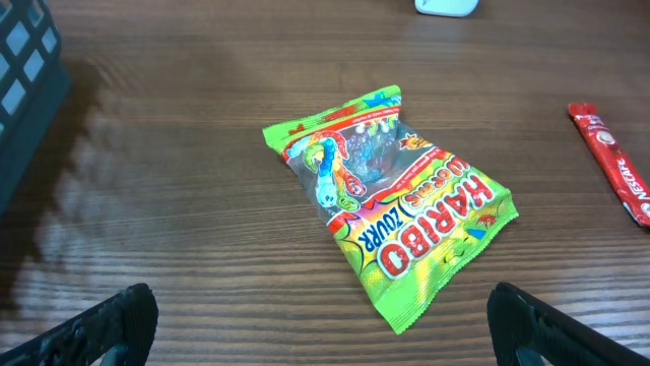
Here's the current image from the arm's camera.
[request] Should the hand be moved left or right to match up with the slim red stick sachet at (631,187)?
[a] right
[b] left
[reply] a
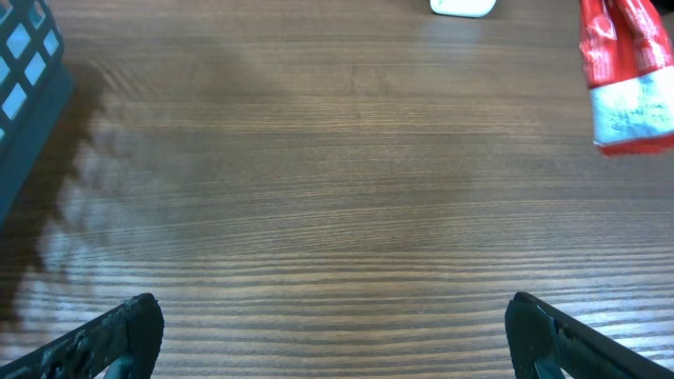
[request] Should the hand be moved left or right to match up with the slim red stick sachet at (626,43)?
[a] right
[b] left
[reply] a
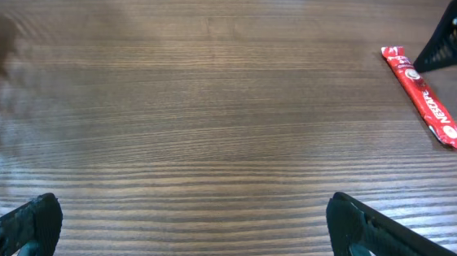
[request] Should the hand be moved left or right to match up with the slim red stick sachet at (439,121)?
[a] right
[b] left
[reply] a
